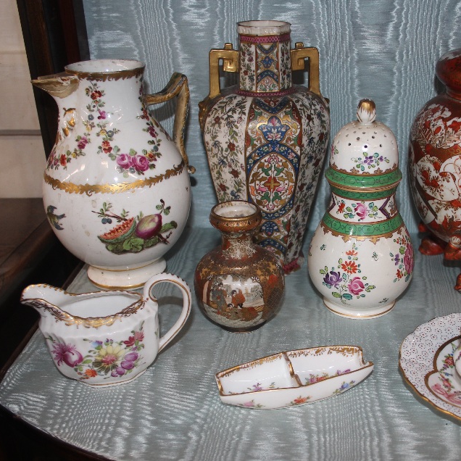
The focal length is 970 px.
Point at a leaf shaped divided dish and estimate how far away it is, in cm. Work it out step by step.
Pixel: (293, 378)
Edges: (218, 389), (372, 363)
Size in pixels = √((372 − 218)² + (389 − 363)²) = 156 px
Physical size ≈ 13.2 cm
Distance from the camera = focal length × physical size ÷ size in pixels = 970 × 13.2 ÷ 156 = 82.1 cm
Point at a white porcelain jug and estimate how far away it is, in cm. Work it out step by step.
Pixel: (117, 170)
Edges: (106, 59), (125, 288)
Size in pixels = √((125 − 106)² + (288 − 59)²) = 230 px
Physical size ≈ 21.0 cm
Distance from the camera = focal length × physical size ÷ size in pixels = 970 × 21.0 ÷ 230 = 88.6 cm
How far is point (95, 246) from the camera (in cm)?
90.3
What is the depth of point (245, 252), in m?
0.865
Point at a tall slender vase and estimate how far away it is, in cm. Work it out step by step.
Pixel: (267, 132)
Edges: (256, 21), (286, 271)
Size in pixels = √((286 − 256)² + (271 − 21)²) = 252 px
Physical size ≈ 24.1 cm
Distance from the camera = focal length × physical size ÷ size in pixels = 970 × 24.1 ÷ 252 = 92.8 cm
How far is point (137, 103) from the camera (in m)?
0.902
